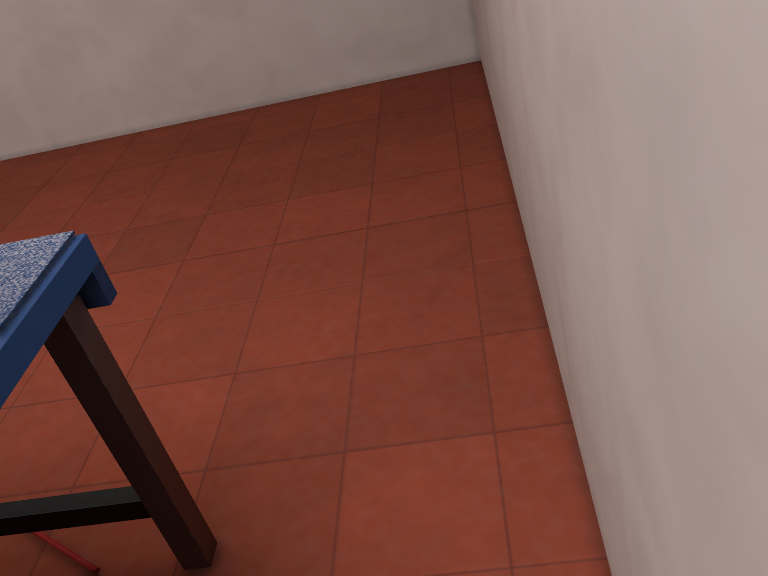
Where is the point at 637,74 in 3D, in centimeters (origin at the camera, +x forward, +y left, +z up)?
(57.8, -20.3, 17.1)

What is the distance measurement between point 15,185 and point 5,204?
277mm

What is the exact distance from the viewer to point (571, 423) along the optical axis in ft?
6.039

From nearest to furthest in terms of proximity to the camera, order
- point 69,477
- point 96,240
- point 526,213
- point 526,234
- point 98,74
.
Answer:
point 69,477, point 526,213, point 526,234, point 96,240, point 98,74

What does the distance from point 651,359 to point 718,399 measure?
8.34 inches

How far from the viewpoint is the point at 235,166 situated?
3788 millimetres

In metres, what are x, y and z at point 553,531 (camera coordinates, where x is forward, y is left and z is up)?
(1.597, -0.374, -0.538)

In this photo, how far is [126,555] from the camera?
180.8cm

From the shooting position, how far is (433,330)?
2.280 metres

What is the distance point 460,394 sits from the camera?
2016 millimetres

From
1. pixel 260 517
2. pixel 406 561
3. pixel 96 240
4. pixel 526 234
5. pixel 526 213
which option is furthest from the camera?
pixel 96 240

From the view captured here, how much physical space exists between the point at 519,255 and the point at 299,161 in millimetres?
1539

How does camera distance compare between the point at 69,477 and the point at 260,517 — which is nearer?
the point at 260,517

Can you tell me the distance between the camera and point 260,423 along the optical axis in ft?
6.893

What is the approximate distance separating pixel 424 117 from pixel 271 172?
0.847 metres

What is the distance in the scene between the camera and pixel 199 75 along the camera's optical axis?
4.424 m

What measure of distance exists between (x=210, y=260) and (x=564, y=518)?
1883 millimetres

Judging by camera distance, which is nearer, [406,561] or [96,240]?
[406,561]

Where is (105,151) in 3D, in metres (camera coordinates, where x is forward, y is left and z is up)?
(4.468, 1.721, 0.843)

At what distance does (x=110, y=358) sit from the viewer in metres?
1.434

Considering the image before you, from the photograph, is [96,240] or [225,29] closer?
[96,240]

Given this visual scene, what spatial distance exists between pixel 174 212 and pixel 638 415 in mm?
2983

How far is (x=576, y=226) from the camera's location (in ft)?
3.682
